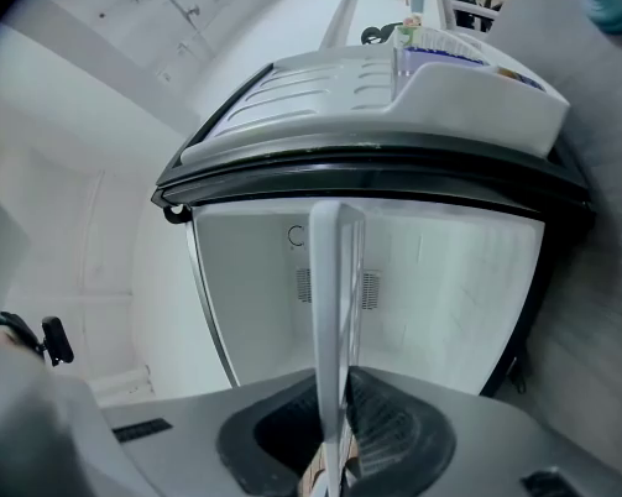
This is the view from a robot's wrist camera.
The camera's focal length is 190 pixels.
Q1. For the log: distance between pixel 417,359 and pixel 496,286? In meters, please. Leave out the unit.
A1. 0.321

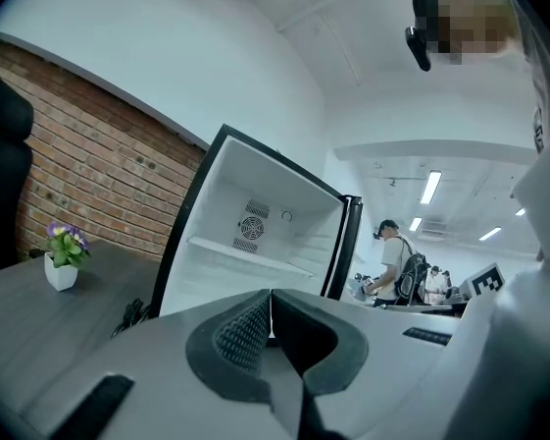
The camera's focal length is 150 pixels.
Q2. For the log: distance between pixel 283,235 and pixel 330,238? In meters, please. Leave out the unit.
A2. 0.192

